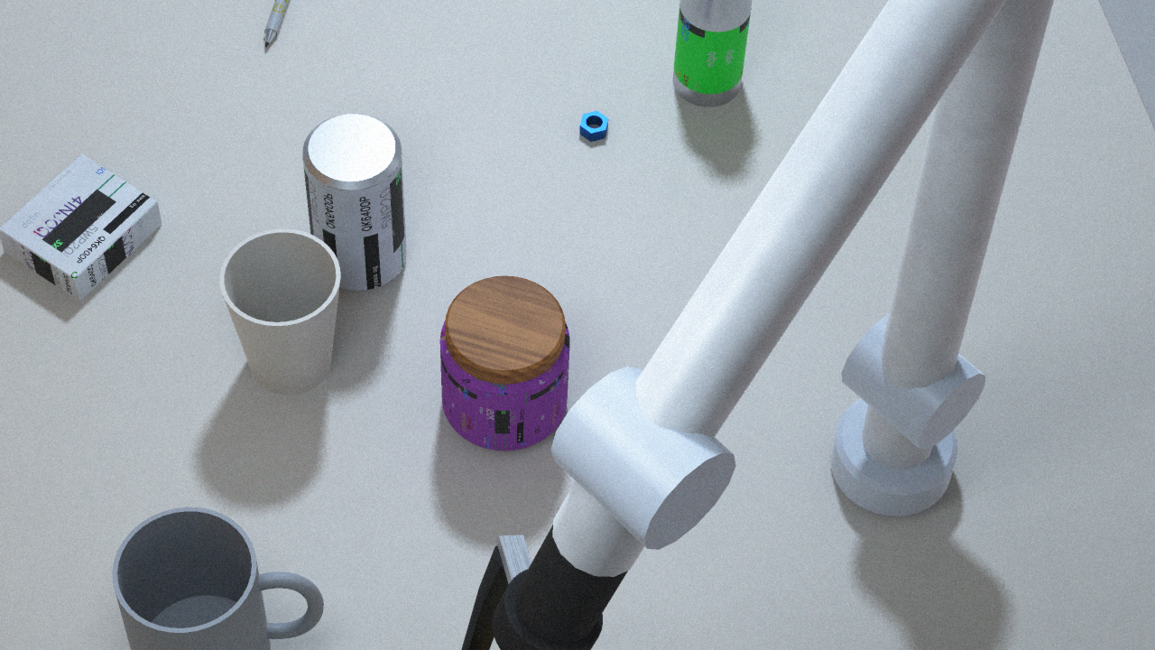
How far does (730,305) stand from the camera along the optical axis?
1130 millimetres

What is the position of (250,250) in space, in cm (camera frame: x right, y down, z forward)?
(-21.6, -4.9, 156.4)

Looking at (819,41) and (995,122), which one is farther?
(819,41)

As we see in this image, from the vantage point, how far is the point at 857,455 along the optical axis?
155.1cm

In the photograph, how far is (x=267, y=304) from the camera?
1609 millimetres

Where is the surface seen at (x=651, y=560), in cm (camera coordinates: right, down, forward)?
(4.8, 15.3, 154.2)

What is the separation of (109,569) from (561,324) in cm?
33.2

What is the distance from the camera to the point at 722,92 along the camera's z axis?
1754 mm

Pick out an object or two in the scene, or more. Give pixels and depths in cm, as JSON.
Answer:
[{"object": "nut", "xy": [594, 120], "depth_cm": 174.8}, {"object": "box", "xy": [80, 227], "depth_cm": 165.0}]

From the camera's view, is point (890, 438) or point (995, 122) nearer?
point (995, 122)

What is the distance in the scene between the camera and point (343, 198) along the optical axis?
1.568 m

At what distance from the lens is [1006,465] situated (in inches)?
62.65

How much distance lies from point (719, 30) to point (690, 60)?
0.144 feet

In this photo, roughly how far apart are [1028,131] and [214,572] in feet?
2.279

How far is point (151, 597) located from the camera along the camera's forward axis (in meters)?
1.482

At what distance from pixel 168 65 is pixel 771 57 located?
0.455m

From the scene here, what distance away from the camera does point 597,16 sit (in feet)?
5.951

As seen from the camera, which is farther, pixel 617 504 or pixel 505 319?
pixel 505 319
